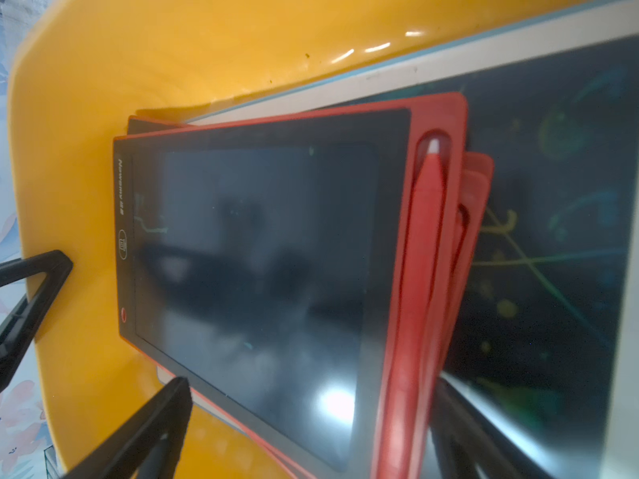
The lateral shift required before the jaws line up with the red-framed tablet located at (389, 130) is 24 millimetres to the right.
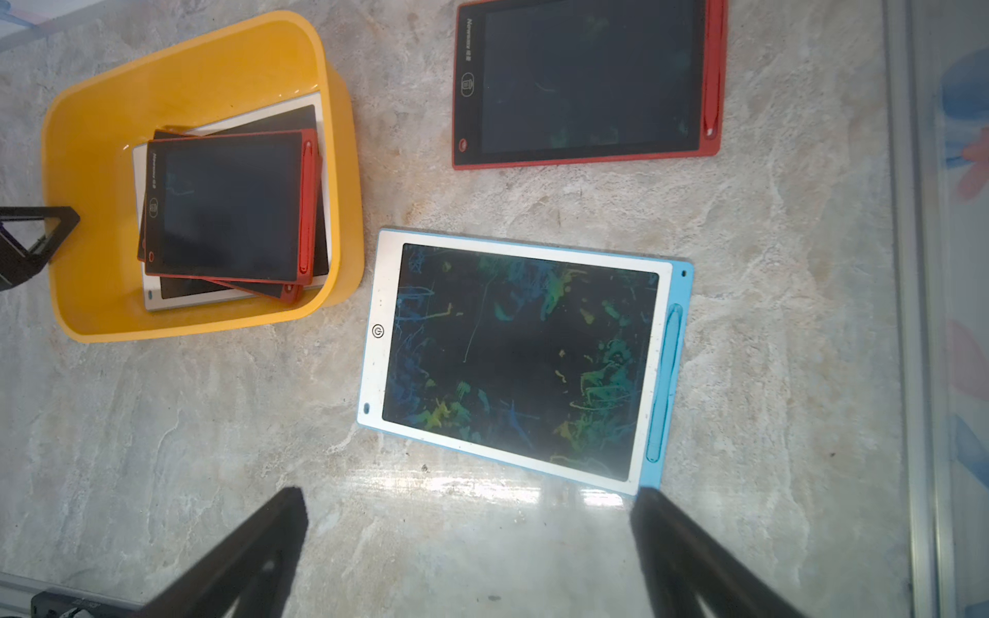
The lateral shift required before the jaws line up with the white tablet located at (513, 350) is 32 millimetres to the right.
